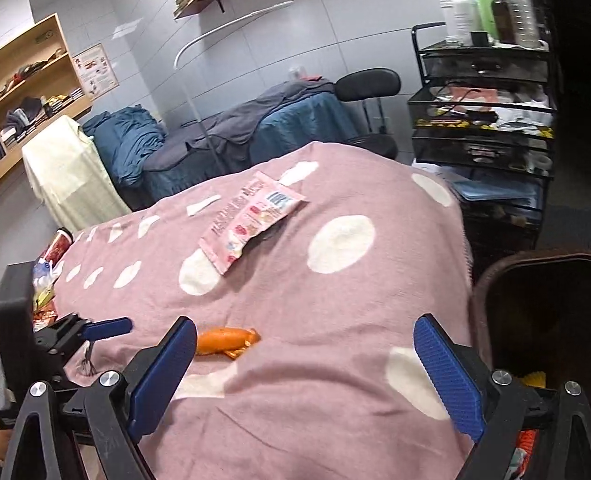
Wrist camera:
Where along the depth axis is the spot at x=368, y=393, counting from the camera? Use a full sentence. From where the picture was taken, the spot at x=368, y=393 is about 0.145 metres away.
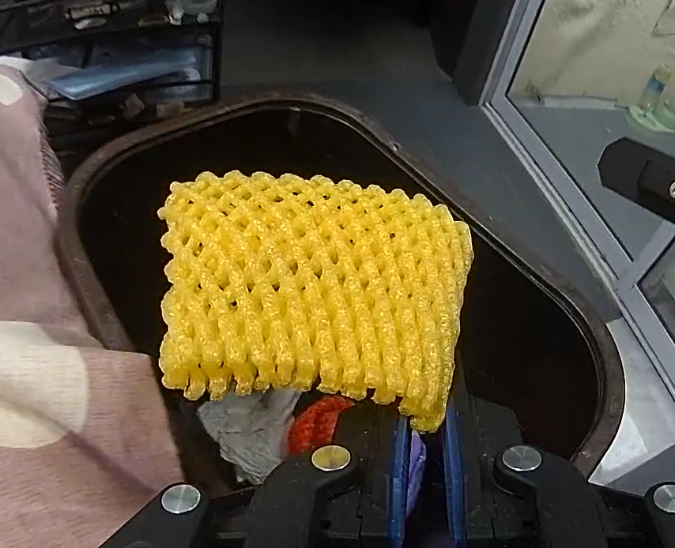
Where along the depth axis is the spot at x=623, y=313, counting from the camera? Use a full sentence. From where the picture was taken, the spot at x=623, y=313 is about 1.029 metres away.
